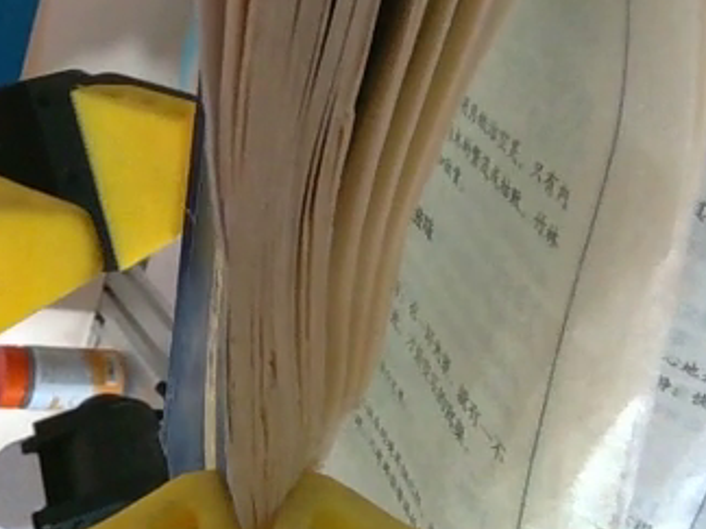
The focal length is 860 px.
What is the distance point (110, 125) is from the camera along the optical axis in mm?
237

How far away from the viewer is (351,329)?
88 millimetres

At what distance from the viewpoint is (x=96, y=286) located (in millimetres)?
797

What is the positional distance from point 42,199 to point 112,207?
0.249 ft

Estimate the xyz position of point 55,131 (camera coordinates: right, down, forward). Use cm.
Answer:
(-8.9, -4.0, 24.5)

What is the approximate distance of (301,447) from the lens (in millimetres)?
86

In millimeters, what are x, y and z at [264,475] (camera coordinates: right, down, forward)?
(-9, 20, 84)

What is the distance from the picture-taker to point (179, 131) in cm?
23.3

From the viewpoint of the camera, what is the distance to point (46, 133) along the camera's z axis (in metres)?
0.246

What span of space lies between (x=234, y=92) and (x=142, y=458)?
42.8 centimetres

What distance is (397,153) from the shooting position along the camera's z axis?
8.2 cm

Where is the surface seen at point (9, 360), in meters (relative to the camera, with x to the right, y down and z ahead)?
(-0.281, 0.079, 0.677)

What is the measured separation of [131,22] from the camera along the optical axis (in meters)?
0.702

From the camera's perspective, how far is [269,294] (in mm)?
77
